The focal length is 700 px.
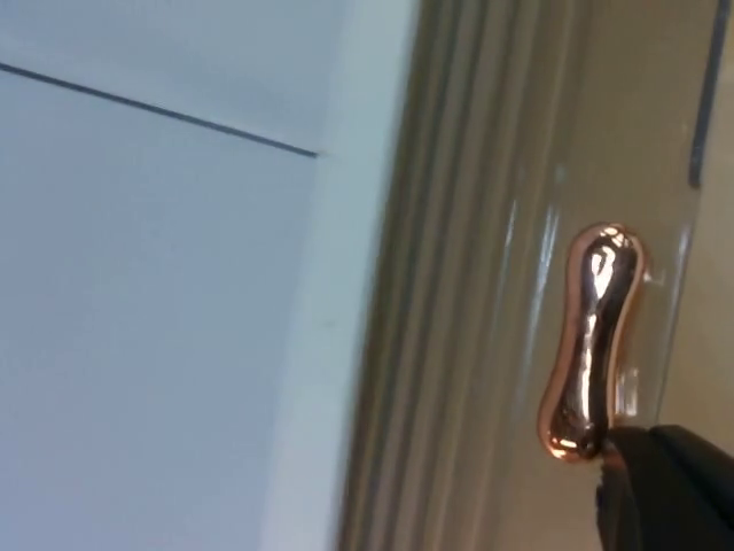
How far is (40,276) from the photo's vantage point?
374mm

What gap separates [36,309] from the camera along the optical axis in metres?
0.379

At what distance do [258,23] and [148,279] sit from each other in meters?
0.153

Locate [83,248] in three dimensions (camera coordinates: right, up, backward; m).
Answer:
(-0.154, 0.021, -0.378)

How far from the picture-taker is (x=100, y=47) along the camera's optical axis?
1.145ft

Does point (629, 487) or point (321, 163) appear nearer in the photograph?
point (629, 487)

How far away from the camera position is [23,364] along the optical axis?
385 mm

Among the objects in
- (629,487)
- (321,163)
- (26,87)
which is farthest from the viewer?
(321,163)

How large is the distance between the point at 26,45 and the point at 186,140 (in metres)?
0.086

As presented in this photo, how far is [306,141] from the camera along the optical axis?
413 millimetres

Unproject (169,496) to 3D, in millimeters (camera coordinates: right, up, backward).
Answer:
(-132, -136, -461)

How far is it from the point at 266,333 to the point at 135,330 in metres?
0.081

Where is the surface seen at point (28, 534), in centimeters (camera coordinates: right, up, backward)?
(-20.4, -14.6, -42.2)

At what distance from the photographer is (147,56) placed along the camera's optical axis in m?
0.358

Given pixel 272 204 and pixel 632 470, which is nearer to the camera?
pixel 632 470

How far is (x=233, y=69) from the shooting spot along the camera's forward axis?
14.93 inches

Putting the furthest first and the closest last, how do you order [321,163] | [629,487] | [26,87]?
[321,163] > [26,87] > [629,487]

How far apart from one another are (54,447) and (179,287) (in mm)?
116

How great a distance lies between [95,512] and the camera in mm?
439

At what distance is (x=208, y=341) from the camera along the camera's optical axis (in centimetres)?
43.3

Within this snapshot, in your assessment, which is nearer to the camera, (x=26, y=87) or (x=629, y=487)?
(x=629, y=487)

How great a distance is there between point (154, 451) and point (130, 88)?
8.68 inches

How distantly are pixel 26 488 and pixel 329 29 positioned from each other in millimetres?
315
